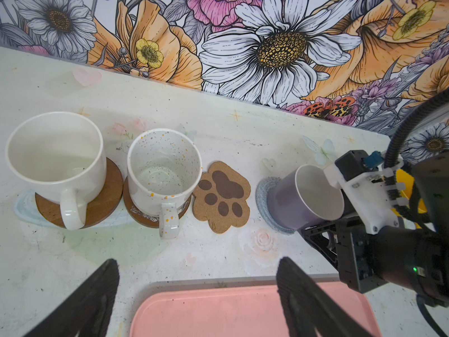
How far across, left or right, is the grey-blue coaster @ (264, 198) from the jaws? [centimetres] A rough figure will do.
13 to the right

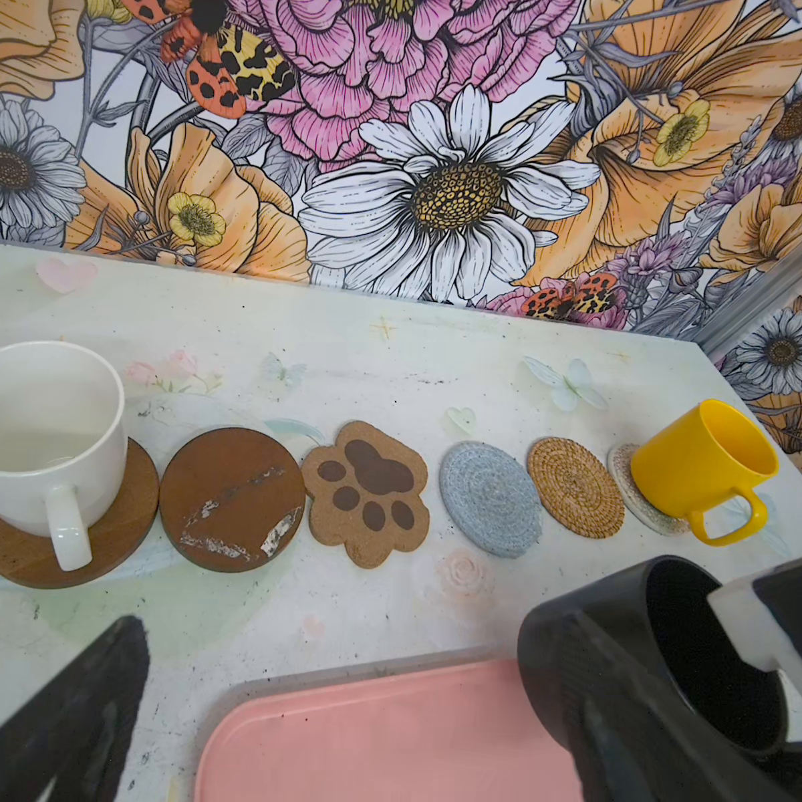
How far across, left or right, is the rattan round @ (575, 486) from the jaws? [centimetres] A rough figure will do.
23 to the right

